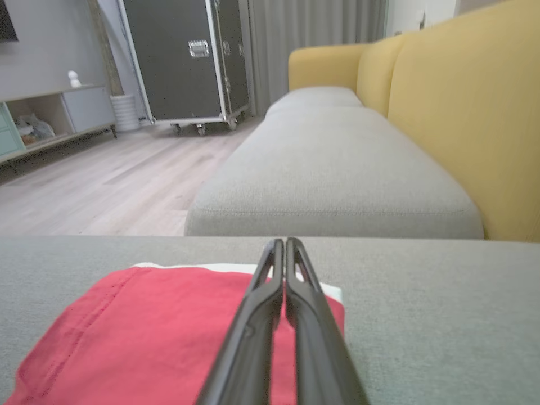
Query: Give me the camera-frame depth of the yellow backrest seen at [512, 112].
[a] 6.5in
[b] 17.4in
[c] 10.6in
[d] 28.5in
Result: b
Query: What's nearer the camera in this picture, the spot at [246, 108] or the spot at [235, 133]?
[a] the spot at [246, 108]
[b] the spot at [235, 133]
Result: b
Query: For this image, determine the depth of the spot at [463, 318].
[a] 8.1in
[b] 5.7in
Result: a
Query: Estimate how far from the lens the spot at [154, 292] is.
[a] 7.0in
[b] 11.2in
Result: a
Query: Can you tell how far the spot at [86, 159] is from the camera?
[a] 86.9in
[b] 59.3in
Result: a
